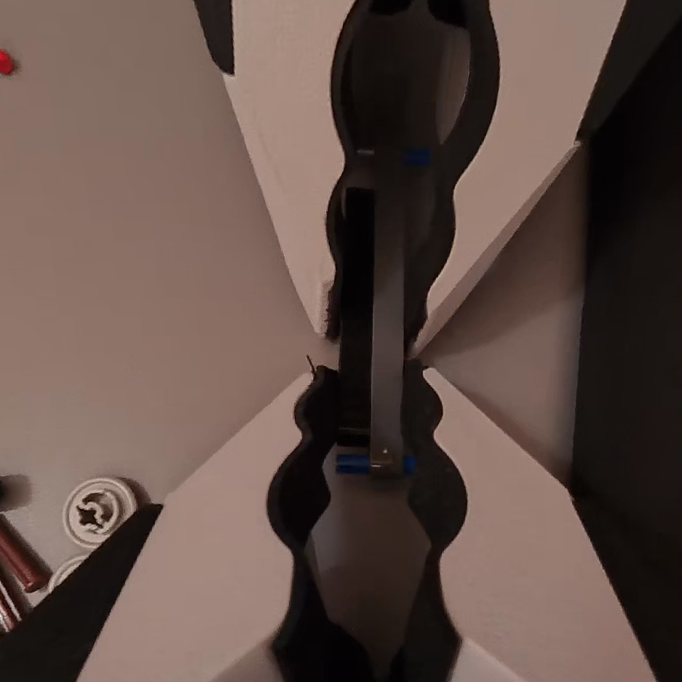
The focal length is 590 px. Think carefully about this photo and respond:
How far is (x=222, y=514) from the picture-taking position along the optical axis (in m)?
0.09

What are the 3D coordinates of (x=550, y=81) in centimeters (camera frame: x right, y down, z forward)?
(3.9, -4.5, 11.6)

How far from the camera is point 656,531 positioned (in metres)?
0.12

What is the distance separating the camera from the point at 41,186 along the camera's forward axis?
7.39 inches

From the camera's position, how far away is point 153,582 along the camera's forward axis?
78mm

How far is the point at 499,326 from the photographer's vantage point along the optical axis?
0.539 ft

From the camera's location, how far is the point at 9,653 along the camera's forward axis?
67 millimetres

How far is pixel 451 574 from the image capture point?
0.08 meters

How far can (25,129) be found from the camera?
195mm

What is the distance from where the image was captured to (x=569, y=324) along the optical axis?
16.4cm

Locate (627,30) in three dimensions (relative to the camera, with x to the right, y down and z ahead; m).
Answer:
(0.050, -0.052, 0.112)

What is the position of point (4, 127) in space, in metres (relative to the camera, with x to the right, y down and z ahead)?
(-0.099, -0.059, 0.196)
